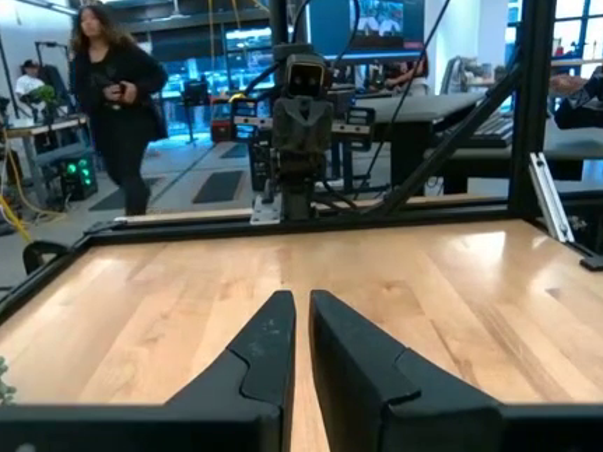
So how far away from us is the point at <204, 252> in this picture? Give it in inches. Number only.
27.6

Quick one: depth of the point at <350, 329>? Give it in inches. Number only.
3.3

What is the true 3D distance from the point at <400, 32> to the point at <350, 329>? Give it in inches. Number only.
56.5

